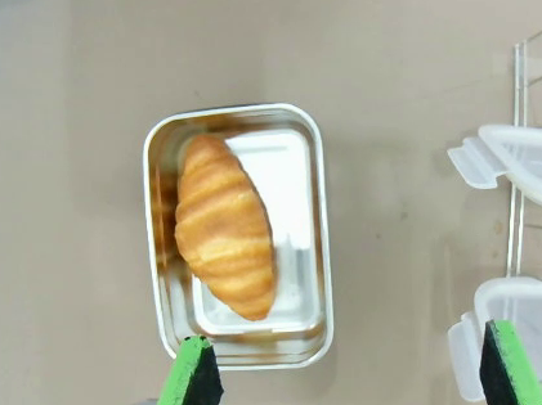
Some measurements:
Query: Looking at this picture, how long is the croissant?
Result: 136 millimetres
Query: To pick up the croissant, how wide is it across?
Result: 70 millimetres
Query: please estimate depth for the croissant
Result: 323 millimetres
